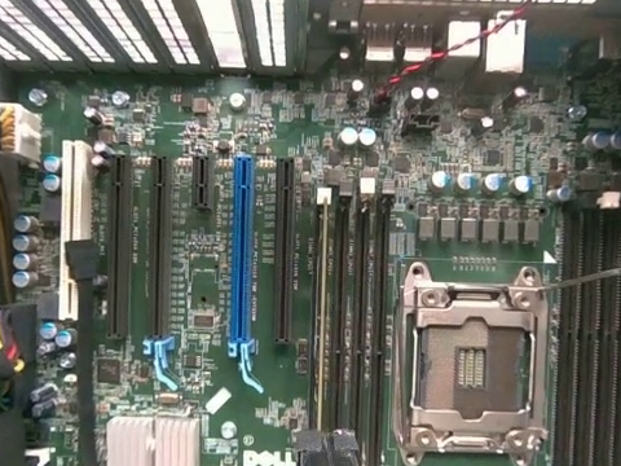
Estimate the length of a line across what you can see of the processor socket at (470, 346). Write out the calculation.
True span ≈ 8.4 cm
Endpoints: (468, 452), (472, 284)
Apparent span = √((472 − 468)² + (452 − 284)²) = 168 px
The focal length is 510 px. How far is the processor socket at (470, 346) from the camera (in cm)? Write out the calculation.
Depth = focal length × true span ÷ apparent span = 510 × 8.4 ÷ 168 = 25.5 cm
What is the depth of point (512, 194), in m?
0.254
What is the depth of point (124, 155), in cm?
24.6
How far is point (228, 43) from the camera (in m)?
0.221
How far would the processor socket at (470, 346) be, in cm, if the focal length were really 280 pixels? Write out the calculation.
Depth = focal length × true span ÷ apparent span = 280 × 8.4 ÷ 168 = 14.0 cm
